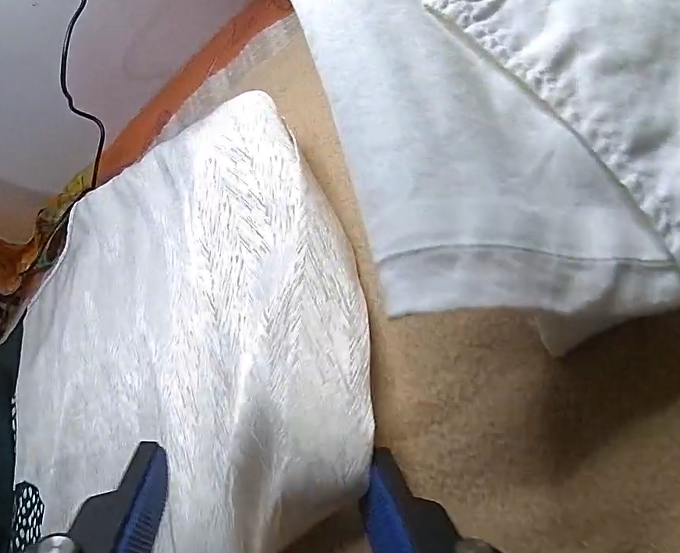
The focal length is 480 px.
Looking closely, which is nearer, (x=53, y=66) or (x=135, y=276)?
(x=135, y=276)

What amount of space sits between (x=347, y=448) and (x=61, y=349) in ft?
0.755

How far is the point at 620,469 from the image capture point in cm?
8.2

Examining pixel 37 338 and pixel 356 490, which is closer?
pixel 356 490

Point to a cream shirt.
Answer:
[205,341]

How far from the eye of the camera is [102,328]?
9.08 inches

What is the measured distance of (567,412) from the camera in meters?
0.095

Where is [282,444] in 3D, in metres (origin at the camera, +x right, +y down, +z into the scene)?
(-0.014, 0.042, 0.115)

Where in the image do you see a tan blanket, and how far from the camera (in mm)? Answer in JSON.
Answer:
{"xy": [564, 506], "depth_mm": 86}

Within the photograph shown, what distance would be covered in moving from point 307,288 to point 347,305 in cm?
1.2

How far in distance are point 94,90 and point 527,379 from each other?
0.400 metres

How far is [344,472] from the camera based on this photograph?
0.356ft

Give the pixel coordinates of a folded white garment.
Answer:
(603, 60)

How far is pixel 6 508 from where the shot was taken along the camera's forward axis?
0.849 ft

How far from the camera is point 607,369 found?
93 millimetres

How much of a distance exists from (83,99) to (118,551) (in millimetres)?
399

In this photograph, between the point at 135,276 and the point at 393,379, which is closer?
the point at 393,379

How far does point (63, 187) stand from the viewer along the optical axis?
0.401 meters

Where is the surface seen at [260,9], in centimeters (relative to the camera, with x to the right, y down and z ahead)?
(-4.5, -18.2, 28.6)

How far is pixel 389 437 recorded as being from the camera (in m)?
0.119
